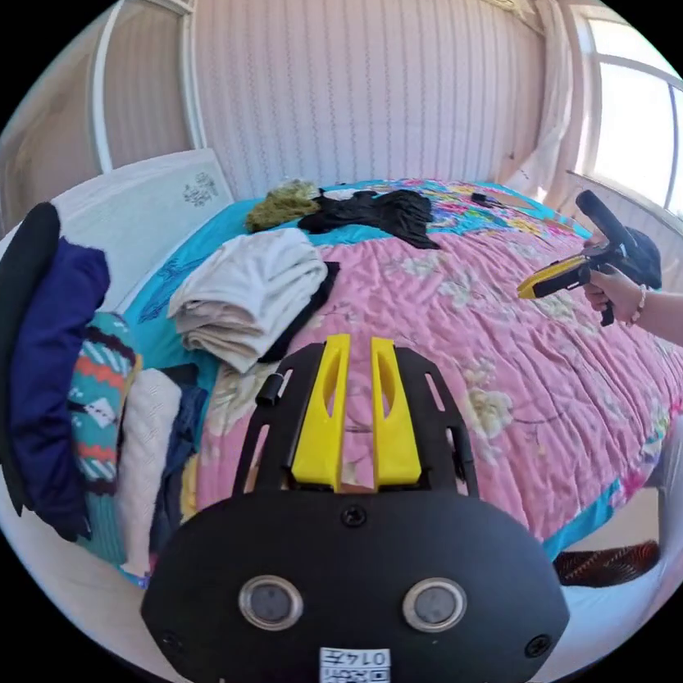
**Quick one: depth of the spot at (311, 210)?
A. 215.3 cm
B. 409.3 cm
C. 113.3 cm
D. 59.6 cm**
C. 113.3 cm

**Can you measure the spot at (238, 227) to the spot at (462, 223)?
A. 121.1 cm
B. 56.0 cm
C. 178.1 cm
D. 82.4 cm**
A. 121.1 cm

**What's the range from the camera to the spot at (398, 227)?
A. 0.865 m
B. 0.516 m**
A. 0.865 m

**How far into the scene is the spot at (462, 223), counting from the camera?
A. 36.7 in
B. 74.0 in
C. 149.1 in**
A. 36.7 in

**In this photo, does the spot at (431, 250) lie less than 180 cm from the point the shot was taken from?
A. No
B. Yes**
B. Yes

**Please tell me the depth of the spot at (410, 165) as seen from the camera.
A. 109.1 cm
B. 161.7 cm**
B. 161.7 cm

